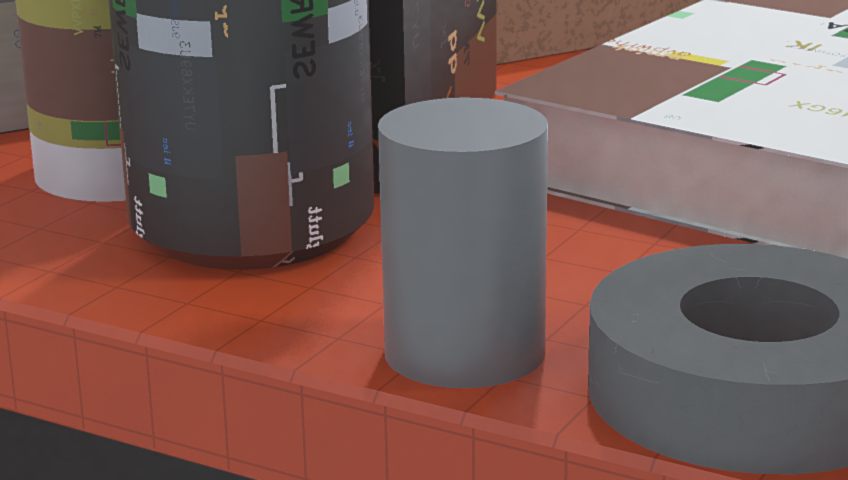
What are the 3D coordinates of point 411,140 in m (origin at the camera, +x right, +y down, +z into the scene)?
(-0.003, -0.020, 0.359)

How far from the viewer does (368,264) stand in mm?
434

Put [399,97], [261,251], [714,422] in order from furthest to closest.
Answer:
[399,97], [261,251], [714,422]

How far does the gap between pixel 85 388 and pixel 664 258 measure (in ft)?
0.45

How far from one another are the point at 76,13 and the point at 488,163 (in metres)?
0.15

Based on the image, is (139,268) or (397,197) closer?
(397,197)

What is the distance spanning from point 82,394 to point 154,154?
0.06 m

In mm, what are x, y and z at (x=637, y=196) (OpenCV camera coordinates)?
(56, -11, 462)

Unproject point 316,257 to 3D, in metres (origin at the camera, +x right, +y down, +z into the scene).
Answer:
(-0.027, 0.004, 0.439)

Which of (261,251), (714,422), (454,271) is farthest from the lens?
(261,251)

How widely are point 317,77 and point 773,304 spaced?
0.12 meters

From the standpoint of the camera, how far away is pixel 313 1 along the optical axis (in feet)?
1.34

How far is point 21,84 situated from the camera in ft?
1.73

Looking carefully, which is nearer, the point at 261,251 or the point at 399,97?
the point at 261,251

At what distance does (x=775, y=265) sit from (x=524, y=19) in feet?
0.73

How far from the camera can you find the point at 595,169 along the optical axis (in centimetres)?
46.8

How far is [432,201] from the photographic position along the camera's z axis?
14.08 inches

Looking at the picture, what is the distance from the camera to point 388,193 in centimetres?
36.6

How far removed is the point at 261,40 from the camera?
0.41m

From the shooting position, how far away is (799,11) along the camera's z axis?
0.55 metres

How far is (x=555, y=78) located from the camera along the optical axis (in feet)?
1.60

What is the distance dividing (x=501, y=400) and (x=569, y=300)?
5.3cm
